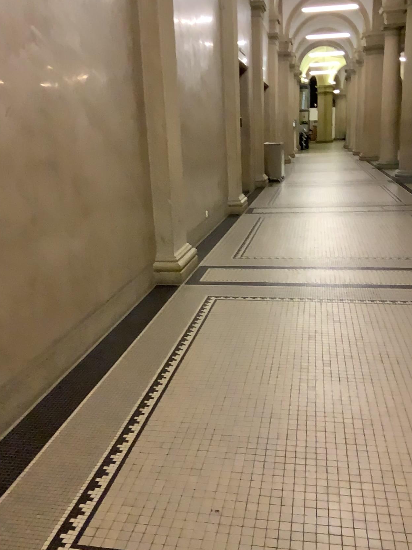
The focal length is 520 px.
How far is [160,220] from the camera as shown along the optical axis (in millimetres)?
4898

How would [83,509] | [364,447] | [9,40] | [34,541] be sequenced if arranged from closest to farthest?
1. [34,541]
2. [83,509]
3. [364,447]
4. [9,40]

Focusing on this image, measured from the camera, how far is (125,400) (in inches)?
114

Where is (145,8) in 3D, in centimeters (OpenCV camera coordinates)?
(-53, -230, 444)

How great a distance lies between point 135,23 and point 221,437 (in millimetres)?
3519

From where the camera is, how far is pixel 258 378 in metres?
3.07

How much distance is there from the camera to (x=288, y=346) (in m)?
3.49

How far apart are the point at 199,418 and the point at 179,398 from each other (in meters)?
0.24

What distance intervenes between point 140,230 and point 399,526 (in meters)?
3.34

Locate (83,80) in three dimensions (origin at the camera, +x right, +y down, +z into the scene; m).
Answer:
(-0.80, -1.28, 3.40)

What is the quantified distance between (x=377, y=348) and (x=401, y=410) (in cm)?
76

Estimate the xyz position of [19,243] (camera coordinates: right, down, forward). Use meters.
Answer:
(-0.95, -0.16, 2.69)

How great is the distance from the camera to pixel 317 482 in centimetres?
216

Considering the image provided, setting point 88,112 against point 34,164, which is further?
point 88,112

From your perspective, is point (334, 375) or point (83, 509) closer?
point (83, 509)

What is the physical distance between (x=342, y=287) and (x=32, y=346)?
2.77 m

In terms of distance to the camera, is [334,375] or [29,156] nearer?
[29,156]

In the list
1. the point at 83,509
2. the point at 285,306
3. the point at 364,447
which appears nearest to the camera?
the point at 83,509

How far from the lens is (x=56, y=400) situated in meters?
2.91

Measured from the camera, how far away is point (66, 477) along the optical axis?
7.41ft

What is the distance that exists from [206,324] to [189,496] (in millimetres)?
1924

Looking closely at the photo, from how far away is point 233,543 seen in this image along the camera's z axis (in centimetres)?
188

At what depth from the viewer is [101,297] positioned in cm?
379
